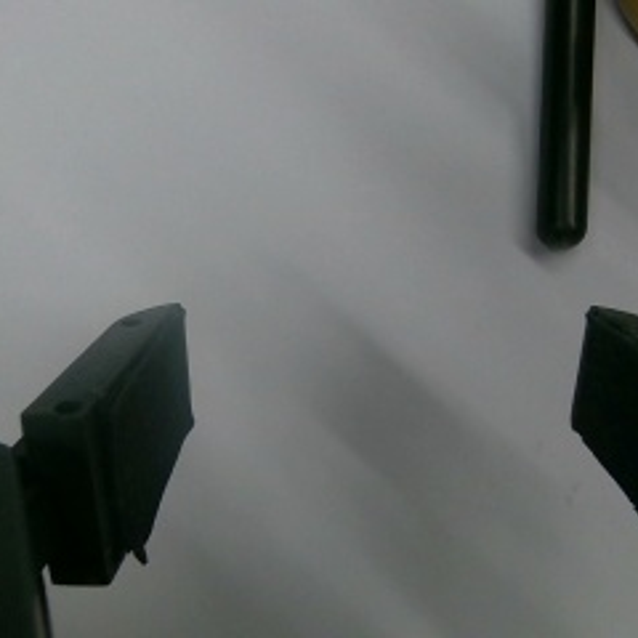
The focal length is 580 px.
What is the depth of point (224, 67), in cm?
15.1
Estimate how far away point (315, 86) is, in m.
0.151
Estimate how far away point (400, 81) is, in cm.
15.0
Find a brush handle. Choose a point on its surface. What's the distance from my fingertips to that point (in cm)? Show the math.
Where the fingertips would meet: pixel (376, 352), depth ≈ 11.2 cm
Brush handle: pixel (564, 120), depth ≈ 13.8 cm
Ahead = object depth - fingertip depth = 13.8 - 11.2 = 2.6 cm
Right of the fingertips ≈ 4.7 cm
Down from the fingertips ≈ -5.4 cm
Total distance = √(ahead² + right² + down²) = √(2.6² + 4.7² + (-5.4)²) = 7.6 cm
